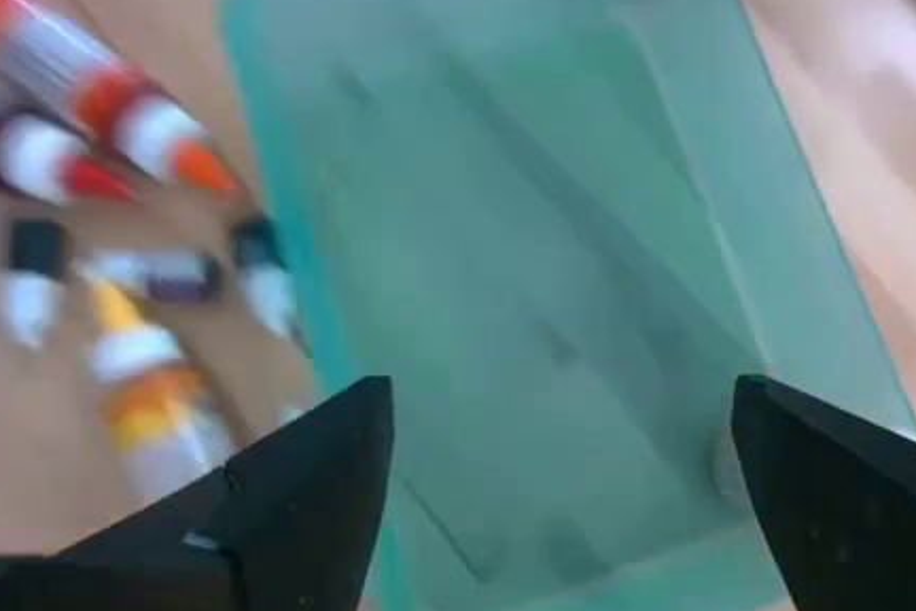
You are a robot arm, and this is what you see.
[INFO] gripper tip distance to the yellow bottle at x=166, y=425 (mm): 179
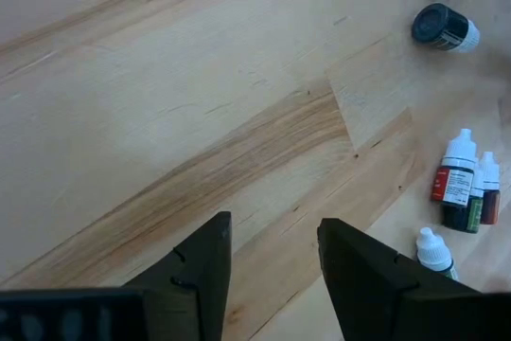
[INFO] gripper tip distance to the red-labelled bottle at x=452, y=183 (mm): 131
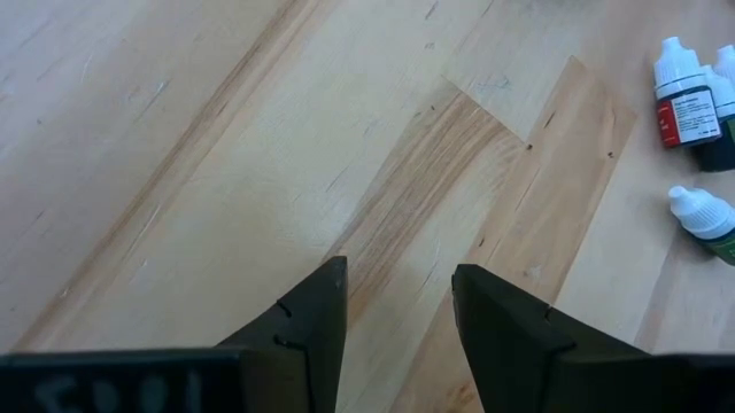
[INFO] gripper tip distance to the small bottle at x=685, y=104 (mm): 146
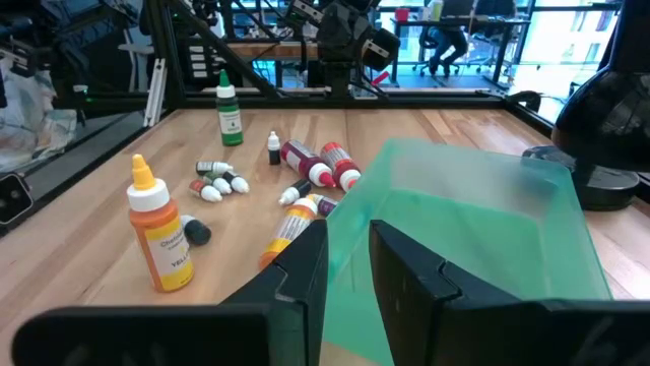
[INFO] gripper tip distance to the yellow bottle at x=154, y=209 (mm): 189
